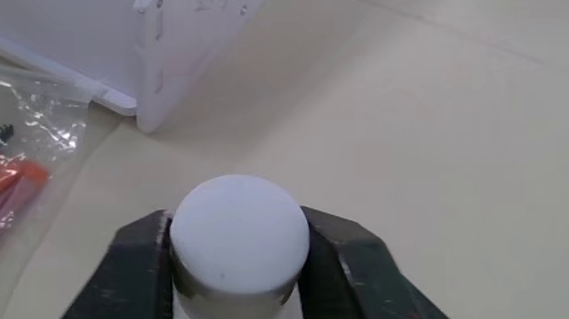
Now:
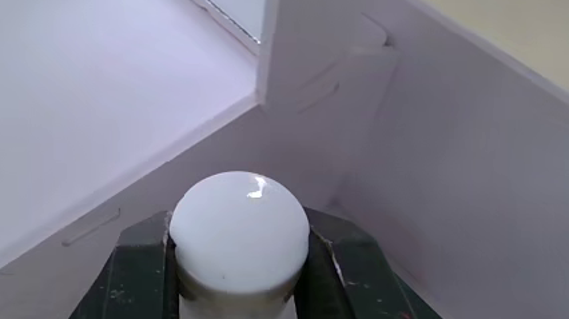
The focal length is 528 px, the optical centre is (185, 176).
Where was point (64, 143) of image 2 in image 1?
out of view
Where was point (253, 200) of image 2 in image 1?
moved
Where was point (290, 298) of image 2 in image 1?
on the gripper
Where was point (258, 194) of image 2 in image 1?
moved
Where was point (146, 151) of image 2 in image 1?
out of view
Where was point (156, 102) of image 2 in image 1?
out of view
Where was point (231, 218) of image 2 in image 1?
moved
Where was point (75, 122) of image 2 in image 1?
out of view
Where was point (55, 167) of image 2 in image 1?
out of view
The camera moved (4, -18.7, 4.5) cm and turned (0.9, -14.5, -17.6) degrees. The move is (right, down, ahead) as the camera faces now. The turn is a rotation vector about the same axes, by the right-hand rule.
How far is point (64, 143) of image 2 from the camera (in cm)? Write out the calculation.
In image 1: out of view, so can't triangulate
Depth ≈ 16.0 cm
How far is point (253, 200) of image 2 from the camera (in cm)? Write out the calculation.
In image 1: it moved, so can't triangulate
Depth ≈ 8.8 cm
